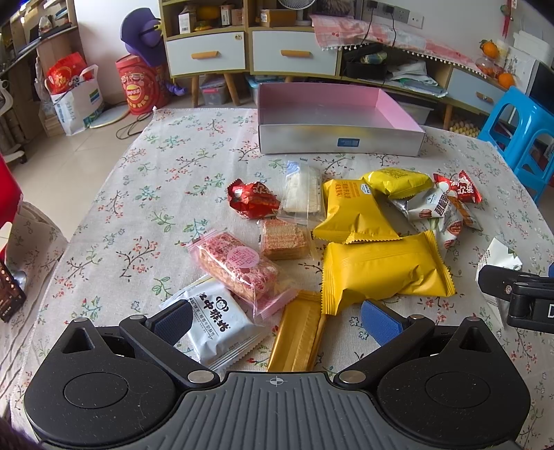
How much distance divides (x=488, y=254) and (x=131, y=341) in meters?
0.307

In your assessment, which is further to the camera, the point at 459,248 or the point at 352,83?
the point at 352,83

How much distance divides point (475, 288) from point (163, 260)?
33.7 cm

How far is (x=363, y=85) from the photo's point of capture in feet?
3.236

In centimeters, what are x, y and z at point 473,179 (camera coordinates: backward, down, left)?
(-34.2, -10.3, -33.3)

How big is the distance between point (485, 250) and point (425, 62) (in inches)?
44.47

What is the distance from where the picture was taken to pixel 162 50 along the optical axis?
92.0cm

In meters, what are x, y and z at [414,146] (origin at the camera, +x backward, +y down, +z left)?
(-0.344, -0.144, -0.211)

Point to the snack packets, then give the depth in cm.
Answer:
(381, 270), 19.5 cm

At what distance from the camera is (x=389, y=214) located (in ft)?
0.919

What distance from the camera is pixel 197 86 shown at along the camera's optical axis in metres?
1.071

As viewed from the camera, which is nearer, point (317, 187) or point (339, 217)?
point (339, 217)

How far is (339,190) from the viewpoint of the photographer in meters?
0.246

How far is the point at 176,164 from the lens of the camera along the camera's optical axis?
348 millimetres

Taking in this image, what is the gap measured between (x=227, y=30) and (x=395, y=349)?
120.3 cm

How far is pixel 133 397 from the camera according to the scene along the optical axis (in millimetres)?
46

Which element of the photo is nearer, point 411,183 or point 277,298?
point 277,298

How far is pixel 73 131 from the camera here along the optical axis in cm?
112.7
